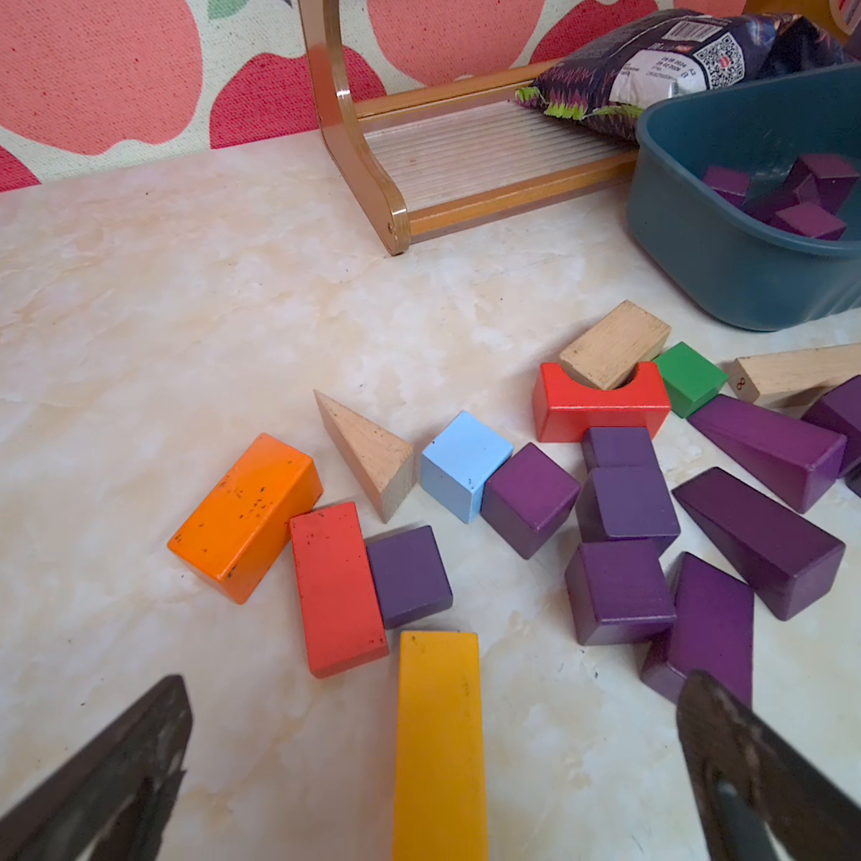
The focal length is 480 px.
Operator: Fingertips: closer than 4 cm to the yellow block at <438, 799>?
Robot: No.
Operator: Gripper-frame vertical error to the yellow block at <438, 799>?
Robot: 7.9 cm down.
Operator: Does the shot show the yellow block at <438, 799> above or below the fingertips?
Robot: Below.
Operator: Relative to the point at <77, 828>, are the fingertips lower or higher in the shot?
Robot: Higher.
